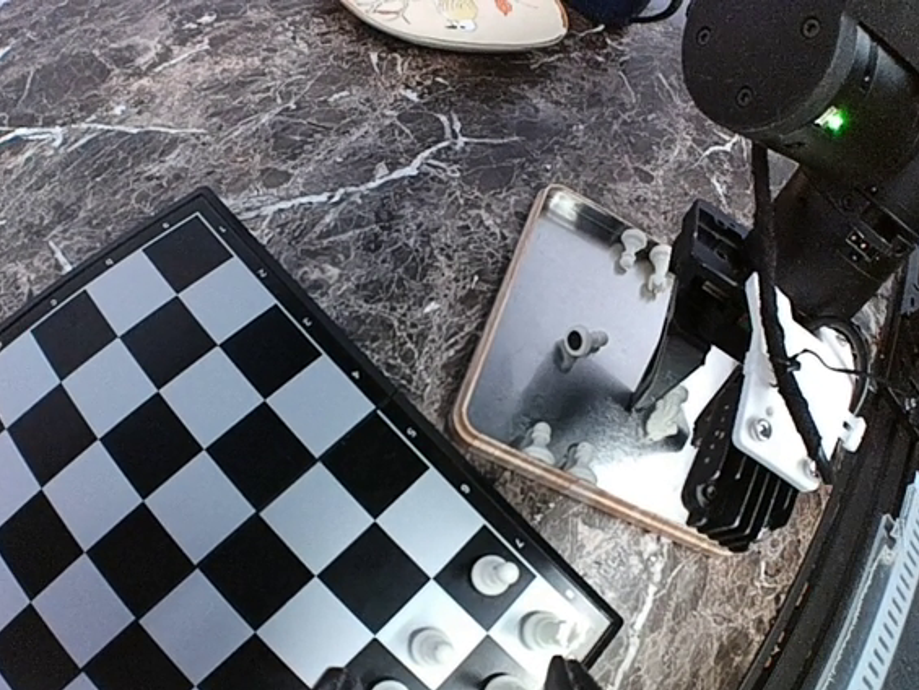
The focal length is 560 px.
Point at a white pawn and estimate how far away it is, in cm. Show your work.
Position in the image: (493, 573)
Endpoints: (484, 595), (502, 558)
Apparent size = √((502 - 484)² + (595 - 558)²) = 41 px
Real size ≈ 1.6 cm
Depth = focal length · real size / apparent size = 560 · 1.6 / 41 = 21.9 cm
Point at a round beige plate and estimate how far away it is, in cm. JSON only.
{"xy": [467, 25], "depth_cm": 35.7}
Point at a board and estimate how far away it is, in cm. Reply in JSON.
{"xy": [197, 511], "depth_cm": 19.3}
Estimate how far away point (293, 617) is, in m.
0.19
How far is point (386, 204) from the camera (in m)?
0.29
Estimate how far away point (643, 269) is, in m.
0.32
